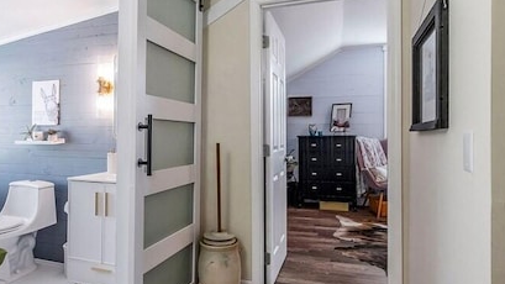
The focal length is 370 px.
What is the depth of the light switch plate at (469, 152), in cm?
114.5
